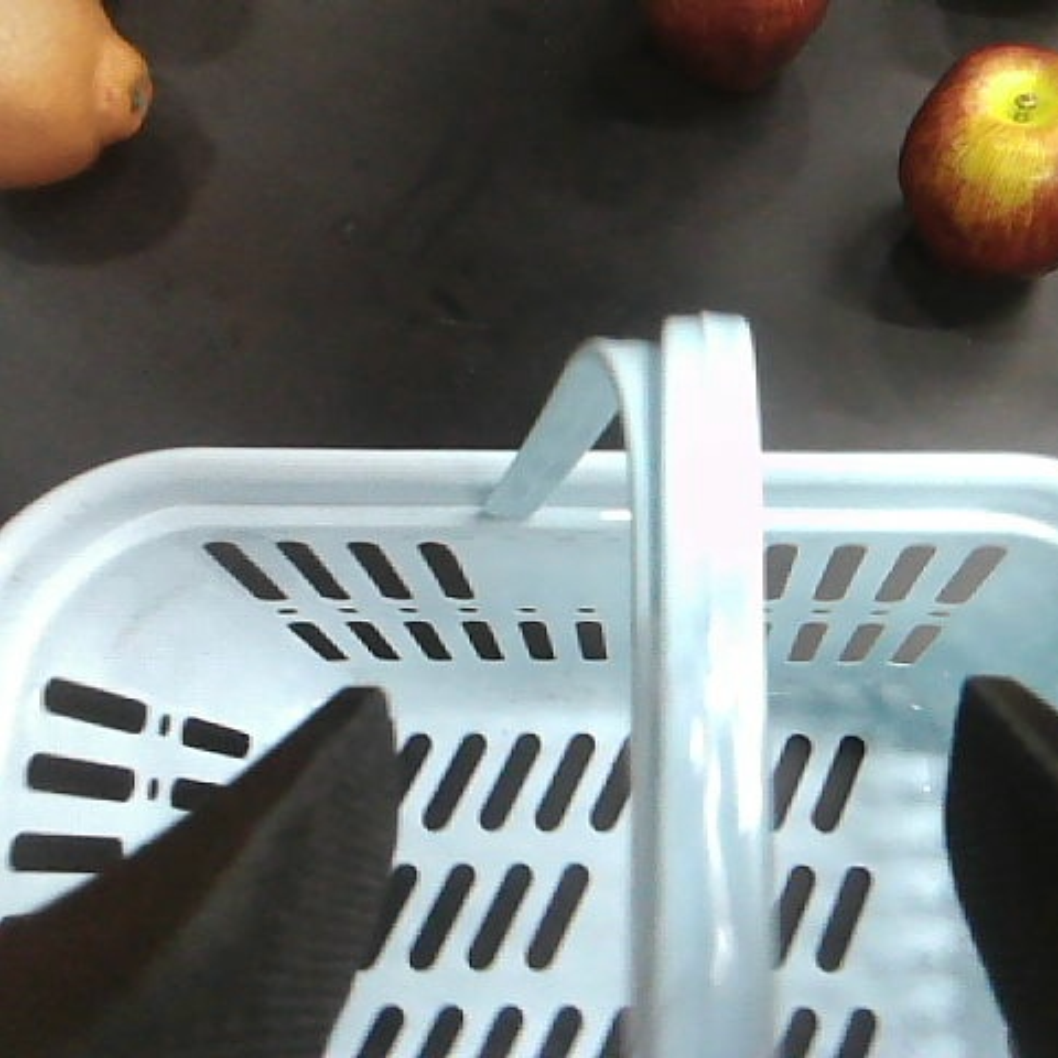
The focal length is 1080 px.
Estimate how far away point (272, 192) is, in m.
0.451
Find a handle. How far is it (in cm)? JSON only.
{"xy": [686, 395], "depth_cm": 11.8}
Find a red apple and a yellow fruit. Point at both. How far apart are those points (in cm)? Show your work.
Red apple: at (1019, 144), depth ≈ 34.7 cm
Yellow fruit: at (73, 82), depth ≈ 38.0 cm
Gap across the image ≈ 32.3 cm
Depth gap = 38.0 − 34.7 = 3.3 cm
Total distance = √(gap across the image² + depth gap²) = √(32.3² + 3.3²) = 32.5 cm
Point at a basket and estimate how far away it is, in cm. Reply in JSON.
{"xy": [197, 594], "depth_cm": 26.3}
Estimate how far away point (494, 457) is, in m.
0.227
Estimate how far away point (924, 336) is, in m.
0.419
